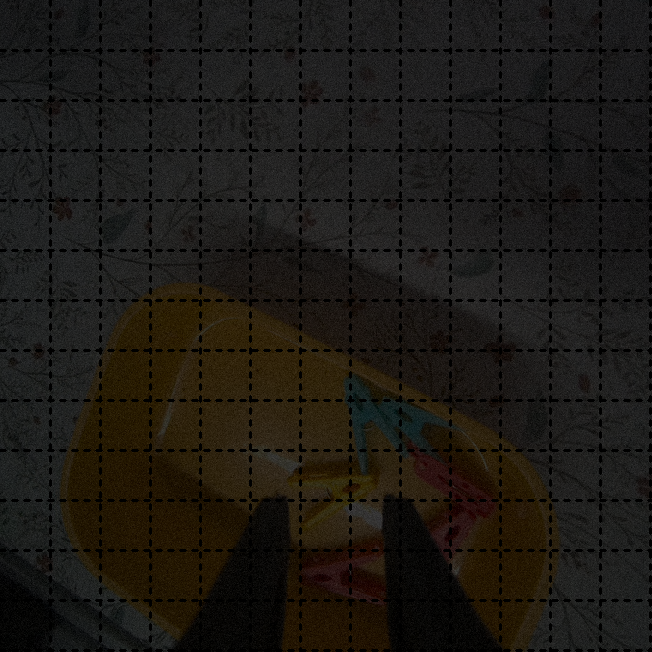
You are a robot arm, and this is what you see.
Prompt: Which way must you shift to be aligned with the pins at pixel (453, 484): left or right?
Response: right

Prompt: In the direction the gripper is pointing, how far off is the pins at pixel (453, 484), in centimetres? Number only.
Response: 9.9

